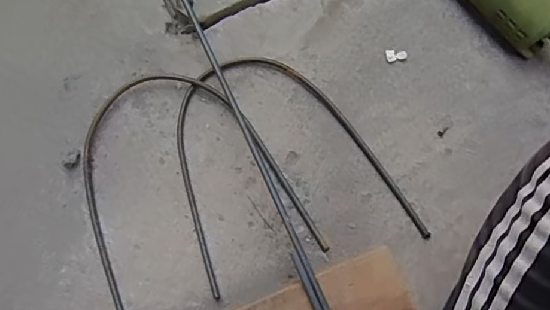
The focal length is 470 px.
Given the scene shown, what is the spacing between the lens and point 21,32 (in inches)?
21.06

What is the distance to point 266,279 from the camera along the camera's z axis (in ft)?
1.616

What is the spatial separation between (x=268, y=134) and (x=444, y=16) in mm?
266

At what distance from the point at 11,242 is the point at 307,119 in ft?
1.120

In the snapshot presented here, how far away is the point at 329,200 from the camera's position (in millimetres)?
514

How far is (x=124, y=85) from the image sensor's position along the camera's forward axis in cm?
52.3

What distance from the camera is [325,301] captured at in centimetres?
42.7

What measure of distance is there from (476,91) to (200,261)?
1.219ft

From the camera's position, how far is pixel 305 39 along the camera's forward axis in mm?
559

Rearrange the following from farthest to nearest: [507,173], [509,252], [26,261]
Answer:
[507,173] → [26,261] → [509,252]

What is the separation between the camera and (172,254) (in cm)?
49.1

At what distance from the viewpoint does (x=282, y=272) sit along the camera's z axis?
49.6 cm

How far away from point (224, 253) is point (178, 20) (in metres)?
0.288

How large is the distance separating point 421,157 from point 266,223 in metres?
0.189

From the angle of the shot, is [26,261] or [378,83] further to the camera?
[378,83]

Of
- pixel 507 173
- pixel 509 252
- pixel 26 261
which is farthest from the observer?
pixel 507 173

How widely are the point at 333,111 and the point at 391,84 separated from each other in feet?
0.258

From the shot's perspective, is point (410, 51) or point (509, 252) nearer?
point (509, 252)

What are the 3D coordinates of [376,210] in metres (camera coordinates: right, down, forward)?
(0.109, 0.060, 0.514)

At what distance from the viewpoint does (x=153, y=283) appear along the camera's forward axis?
0.483 m

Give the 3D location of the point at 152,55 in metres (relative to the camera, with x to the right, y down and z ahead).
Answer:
(-0.140, -0.114, 0.536)

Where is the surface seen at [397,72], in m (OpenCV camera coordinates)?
(0.143, -0.097, 0.558)
